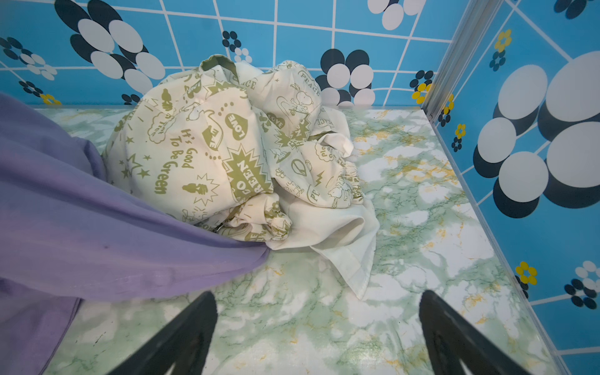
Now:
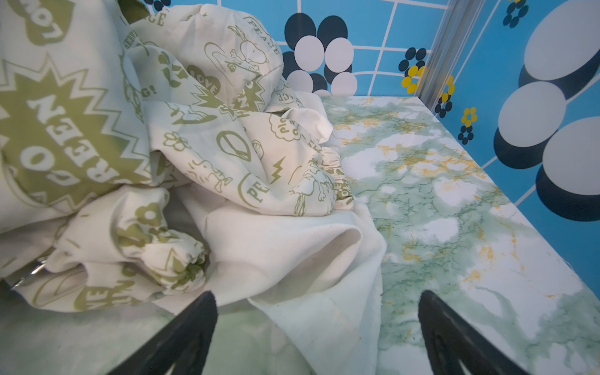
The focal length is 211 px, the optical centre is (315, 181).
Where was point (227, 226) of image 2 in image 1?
[299, 211]
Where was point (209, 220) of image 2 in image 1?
[290, 207]
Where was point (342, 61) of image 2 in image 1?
[364, 81]
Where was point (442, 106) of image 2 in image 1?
[443, 117]
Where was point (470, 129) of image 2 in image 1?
[459, 141]
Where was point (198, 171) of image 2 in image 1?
[290, 187]
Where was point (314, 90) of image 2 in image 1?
[340, 101]
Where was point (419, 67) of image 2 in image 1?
[427, 84]
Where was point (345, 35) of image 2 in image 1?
[367, 62]
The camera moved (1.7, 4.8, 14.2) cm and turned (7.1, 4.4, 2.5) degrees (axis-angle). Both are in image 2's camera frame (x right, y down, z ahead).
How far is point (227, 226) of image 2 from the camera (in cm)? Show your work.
Same point in image 1: (299, 211)
Lens distortion: small
Without the rotation = (299, 211) rotated by (-7.1, -4.4, -2.5) degrees = (284, 240)
Disparity in x = 284 - 227 = 57 px
Pixels from centre = 284 - 315 = -31 px
Depth = (focal length * move right - pixels from centre * move ahead) / disparity = (211 * 1.7 - (-31) * 14.2) / 57 = (358.7 - (-440.2)) / 57 = 798.9 / 57 = 14.0 cm
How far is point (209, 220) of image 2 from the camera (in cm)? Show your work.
Same point in image 1: (290, 207)
Lens distortion: small
Without the rotation = (290, 207) rotated by (-7.1, -4.4, -2.5) degrees = (274, 236)
Disparity in x = 274 - 209 = 65 px
Pixels from centre = 274 - 315 = -41 px
Depth = (focal length * move right - pixels from centre * move ahead) / disparity = (211 * 1.7 - (-41) * 14.2) / 65 = (358.7 - (-582.2)) / 65 = 940.9 / 65 = 14.5 cm
